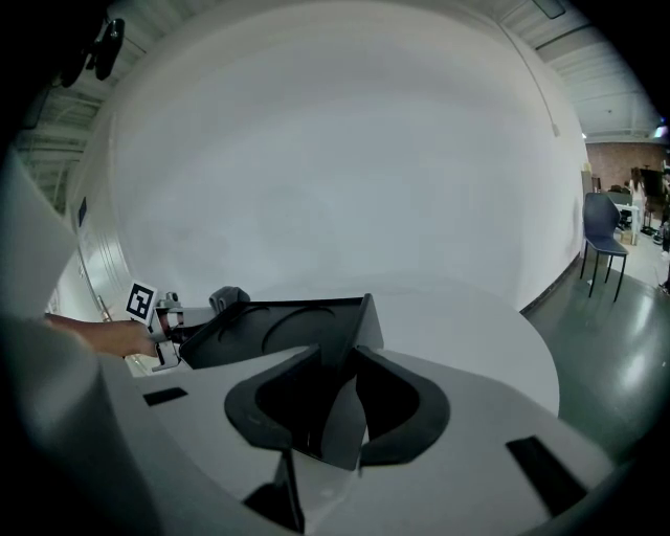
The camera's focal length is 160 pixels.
Input: What depth would a depth sensor at the camera report for the spot at pixel (265, 284)?
A. 11.3 cm
B. 24.6 cm
C. 116.0 cm
D. 53.4 cm
Output: D
Input: How far from the camera would you say the spot at pixel (321, 131) is?
A. 39.6 cm
B. 24.4 cm
Output: A
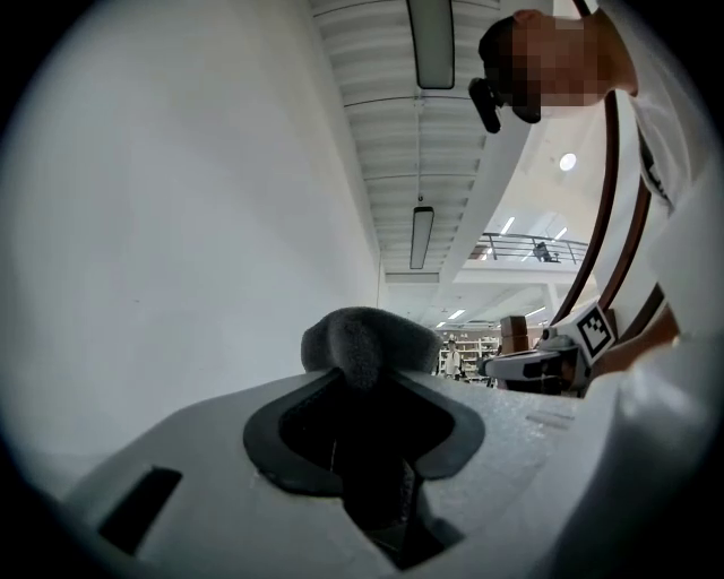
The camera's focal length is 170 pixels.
Input: What depth would a depth sensor at the camera report for the spot at pixel (397, 224)?
A. 210.2 cm
B. 130.6 cm
Output: A
Input: How far from the camera would you say the spot at pixel (481, 152) is?
A. 106.5 cm
B. 149.6 cm
Output: A
